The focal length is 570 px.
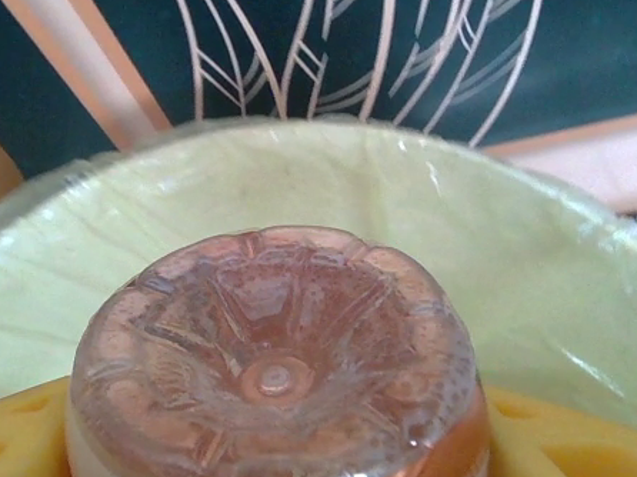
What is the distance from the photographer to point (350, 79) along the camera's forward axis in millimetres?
324

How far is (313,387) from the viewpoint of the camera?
72 mm

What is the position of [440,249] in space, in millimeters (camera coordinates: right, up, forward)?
(41, -3, 196)

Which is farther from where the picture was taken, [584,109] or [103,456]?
[584,109]

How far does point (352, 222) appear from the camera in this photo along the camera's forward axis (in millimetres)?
211

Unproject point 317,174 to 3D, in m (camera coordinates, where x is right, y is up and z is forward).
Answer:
(0.000, 0.022, 0.195)

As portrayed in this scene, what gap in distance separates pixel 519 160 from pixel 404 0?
0.543 ft

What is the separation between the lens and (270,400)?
71 mm

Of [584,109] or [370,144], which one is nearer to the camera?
[370,144]

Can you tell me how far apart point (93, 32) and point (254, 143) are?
0.486ft

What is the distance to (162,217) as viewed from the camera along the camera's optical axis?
0.696 feet

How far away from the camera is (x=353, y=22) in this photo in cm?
29.1

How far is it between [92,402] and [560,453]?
58mm

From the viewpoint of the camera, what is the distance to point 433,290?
8.4 centimetres

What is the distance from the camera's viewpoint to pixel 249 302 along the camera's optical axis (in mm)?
84

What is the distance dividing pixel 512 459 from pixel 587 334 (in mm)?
104

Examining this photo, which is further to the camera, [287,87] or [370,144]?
[287,87]
